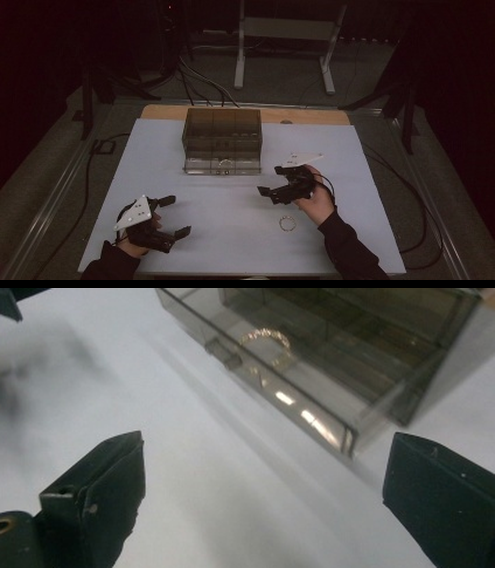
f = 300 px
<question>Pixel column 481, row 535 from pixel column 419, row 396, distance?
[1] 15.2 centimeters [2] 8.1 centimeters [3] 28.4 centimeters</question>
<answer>[1] 15.2 centimeters</answer>
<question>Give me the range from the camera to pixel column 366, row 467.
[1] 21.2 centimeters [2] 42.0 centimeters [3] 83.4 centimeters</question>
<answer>[1] 21.2 centimeters</answer>
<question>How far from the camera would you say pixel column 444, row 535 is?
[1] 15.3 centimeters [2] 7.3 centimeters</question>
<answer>[2] 7.3 centimeters</answer>
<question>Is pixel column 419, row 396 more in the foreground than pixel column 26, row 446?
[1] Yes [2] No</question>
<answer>[1] Yes</answer>
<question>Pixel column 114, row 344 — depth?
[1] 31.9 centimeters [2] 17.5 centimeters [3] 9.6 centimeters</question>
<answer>[1] 31.9 centimeters</answer>
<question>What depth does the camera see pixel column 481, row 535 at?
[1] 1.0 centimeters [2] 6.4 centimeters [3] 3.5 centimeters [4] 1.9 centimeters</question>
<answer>[2] 6.4 centimeters</answer>
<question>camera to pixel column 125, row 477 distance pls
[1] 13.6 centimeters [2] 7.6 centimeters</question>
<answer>[2] 7.6 centimeters</answer>
